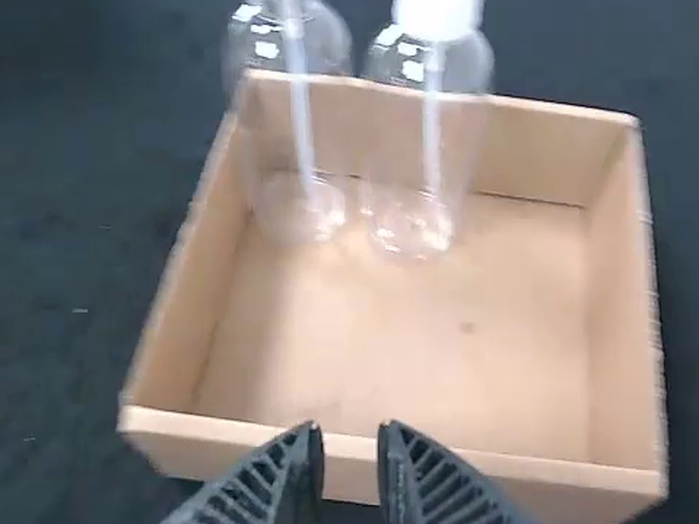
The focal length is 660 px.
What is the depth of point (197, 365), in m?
0.25
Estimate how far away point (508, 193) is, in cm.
30.9
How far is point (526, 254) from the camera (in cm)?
28.9
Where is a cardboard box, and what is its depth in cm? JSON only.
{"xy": [512, 346], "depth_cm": 26.1}
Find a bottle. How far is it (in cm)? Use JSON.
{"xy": [435, 51], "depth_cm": 20.7}
